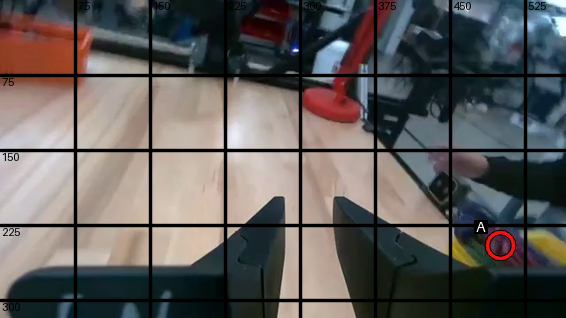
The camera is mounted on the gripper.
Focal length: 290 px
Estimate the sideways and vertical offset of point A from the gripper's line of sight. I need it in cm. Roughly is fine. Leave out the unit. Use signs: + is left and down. (-16, 9)
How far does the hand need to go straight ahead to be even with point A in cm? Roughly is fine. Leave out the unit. 10
